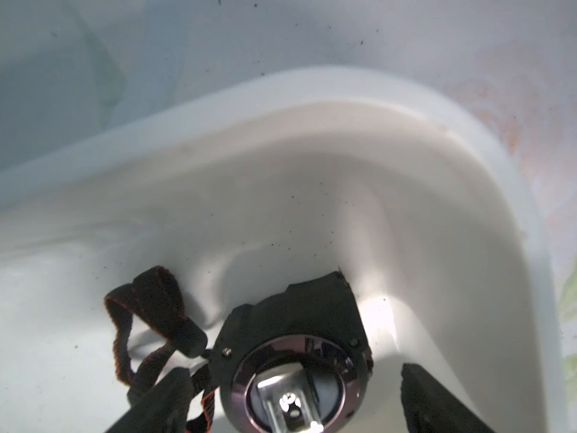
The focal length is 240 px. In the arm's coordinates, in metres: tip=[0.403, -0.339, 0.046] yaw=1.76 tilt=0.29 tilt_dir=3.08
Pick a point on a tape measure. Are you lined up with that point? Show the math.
Tape measure: at (294, 337)
Where the gripper would land: (295, 369)
Gap right in the image ≈ 0.000 m
Gap up in the image ≈ 0.015 m
Image right, in the arm's axes = (cos(yaw), sin(yaw)) = (cos(1.76), sin(1.76)) = (-0.188, 0.982)
Image up, in the arm's axes = (-sin(yaw), cos(yaw)) = (-0.982, -0.188)
Move = gap right × image right + gap up × image up = 0.000 × (-0.188, 0.982) + 0.015 × (-0.982, -0.188) = (-0.015, -0.003) m
Goal = tip + move = (0.403, -0.339) + (-0.015, -0.003) = (0.388, -0.342) m
Length of the move = √((-0.015)² + (-0.003)²) = 0.015 m
Lined up (within 0.02 m)? 0.015 < 0.02, so yes
